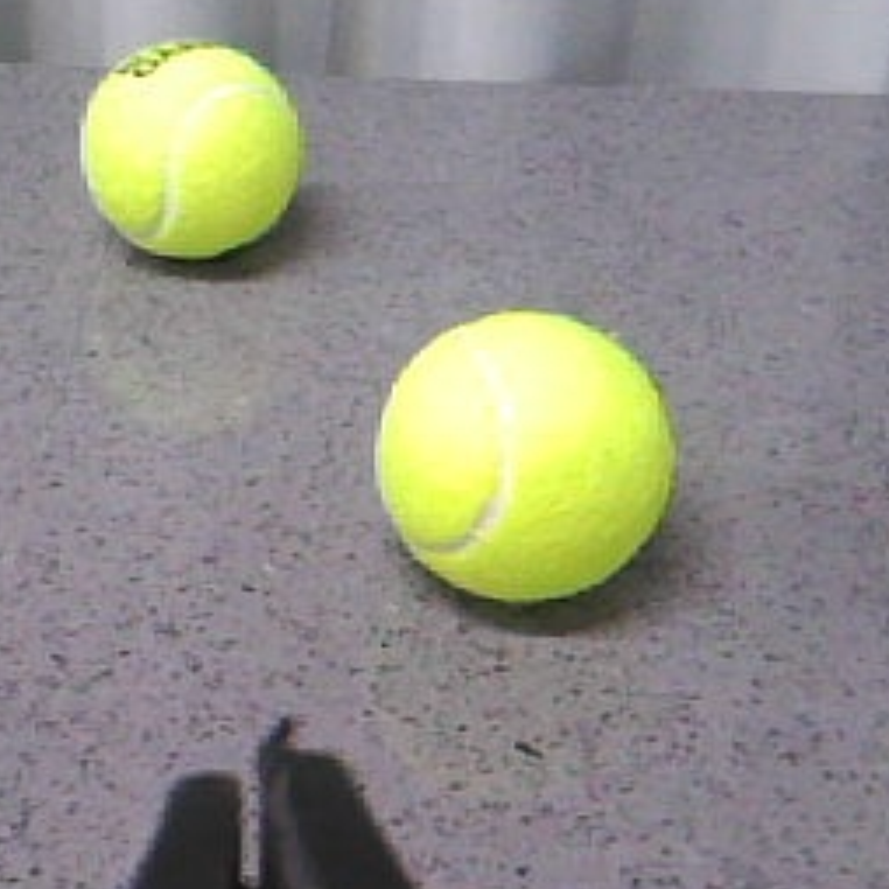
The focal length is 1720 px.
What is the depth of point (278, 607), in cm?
40.1
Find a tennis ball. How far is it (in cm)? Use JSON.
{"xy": [526, 453], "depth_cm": 36.8}
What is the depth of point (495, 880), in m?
0.334
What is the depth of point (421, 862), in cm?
33.8
